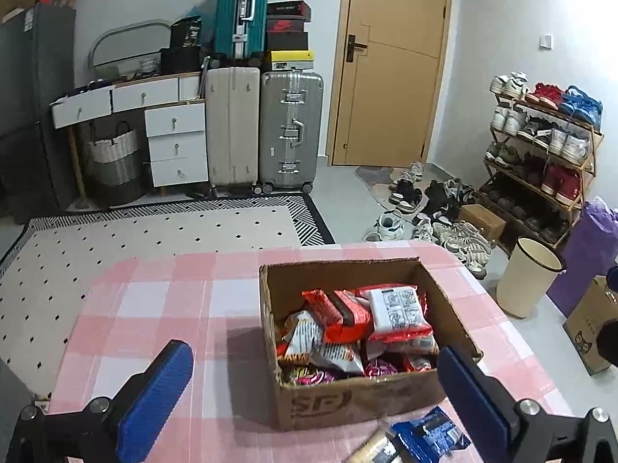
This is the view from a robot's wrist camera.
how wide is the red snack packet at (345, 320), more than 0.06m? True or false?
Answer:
false
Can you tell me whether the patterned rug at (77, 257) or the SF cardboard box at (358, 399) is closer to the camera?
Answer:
the SF cardboard box
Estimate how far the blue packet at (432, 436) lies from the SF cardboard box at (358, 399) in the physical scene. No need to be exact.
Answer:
0.09m
